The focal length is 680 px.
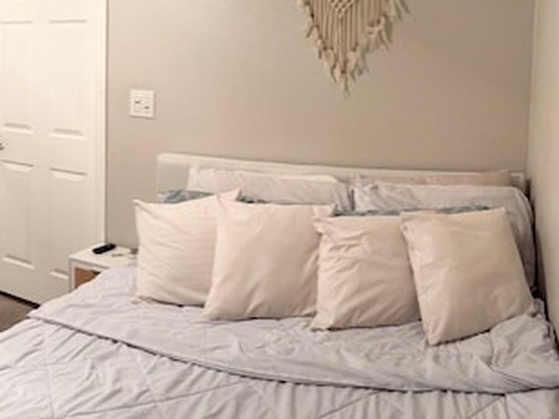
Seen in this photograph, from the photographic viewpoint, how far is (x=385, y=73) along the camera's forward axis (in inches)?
106

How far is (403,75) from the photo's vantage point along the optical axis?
2.68 m

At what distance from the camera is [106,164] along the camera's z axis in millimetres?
3274

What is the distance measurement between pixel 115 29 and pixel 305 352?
1918 millimetres

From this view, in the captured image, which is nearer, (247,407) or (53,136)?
(247,407)

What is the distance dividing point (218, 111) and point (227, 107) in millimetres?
48

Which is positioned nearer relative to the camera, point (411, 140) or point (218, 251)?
point (218, 251)

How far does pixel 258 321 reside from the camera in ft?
7.16

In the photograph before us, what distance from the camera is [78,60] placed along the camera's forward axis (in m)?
3.28

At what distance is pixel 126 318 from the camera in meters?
2.15

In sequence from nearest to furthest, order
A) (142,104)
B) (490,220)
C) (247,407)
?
1. (247,407)
2. (490,220)
3. (142,104)

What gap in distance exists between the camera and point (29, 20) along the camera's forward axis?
340 centimetres

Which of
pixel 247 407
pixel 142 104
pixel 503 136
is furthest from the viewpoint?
pixel 142 104

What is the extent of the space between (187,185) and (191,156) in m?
0.17

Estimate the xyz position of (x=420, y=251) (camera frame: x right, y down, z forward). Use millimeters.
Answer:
(418, 120, 2134)

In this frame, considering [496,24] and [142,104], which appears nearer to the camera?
[496,24]

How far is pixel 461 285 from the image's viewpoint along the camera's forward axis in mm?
2074

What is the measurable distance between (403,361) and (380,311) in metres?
0.26

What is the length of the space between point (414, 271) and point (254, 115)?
1.10 metres

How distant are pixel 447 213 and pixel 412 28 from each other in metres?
0.77

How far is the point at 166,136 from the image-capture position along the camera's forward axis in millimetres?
3112

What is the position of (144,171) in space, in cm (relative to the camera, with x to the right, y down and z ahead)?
(-65, -18, 319)

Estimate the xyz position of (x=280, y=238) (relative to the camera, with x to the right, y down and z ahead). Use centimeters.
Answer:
(0, 9, 223)
